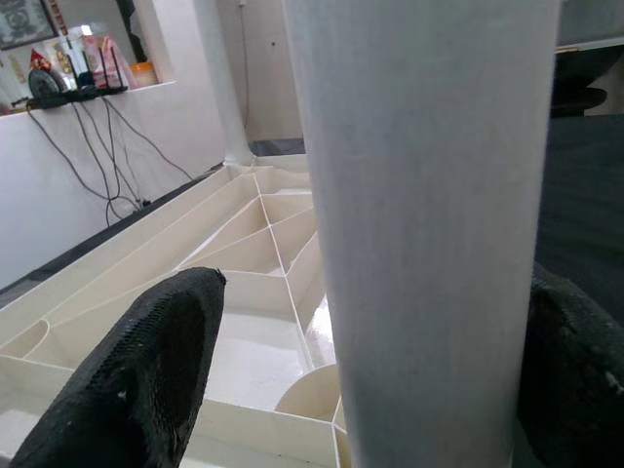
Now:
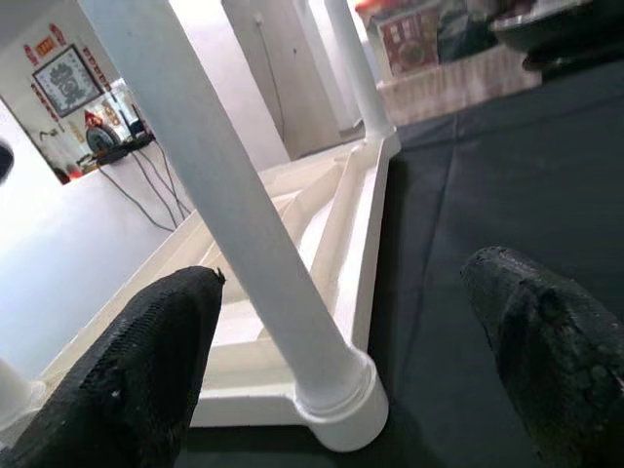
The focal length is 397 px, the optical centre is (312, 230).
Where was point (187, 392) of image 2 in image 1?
on the gripper
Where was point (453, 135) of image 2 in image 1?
hidden
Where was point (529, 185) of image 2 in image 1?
hidden
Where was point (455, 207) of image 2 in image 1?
hidden
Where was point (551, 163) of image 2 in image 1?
hidden
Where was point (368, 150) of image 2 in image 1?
hidden
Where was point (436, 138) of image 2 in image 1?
hidden
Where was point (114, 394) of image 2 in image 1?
on the gripper
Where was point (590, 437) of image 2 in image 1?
on the gripper
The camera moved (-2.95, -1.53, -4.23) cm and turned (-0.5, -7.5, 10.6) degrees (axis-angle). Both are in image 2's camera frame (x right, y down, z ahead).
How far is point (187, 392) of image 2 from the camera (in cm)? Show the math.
Same point in image 1: it moves with the camera, so can't triangulate
Estimated depth ≈ 7.9 cm
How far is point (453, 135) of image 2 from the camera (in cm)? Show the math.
Same point in image 1: hidden, so can't triangulate
Estimated depth ≈ 63.6 cm
